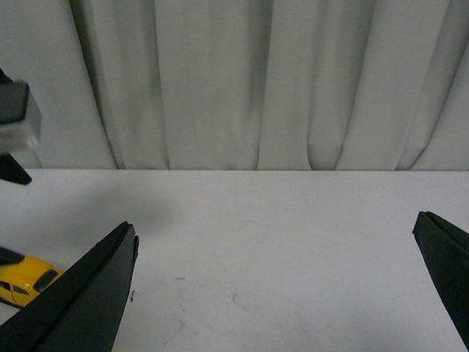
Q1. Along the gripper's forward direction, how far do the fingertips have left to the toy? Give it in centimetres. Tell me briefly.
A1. 15.8 centimeters from the fingertips.

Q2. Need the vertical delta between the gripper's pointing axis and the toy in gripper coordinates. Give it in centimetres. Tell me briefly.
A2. Around 22.8 centimeters down, I think.

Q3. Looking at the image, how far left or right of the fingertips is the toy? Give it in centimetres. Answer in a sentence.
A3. That's 23.2 centimeters left.

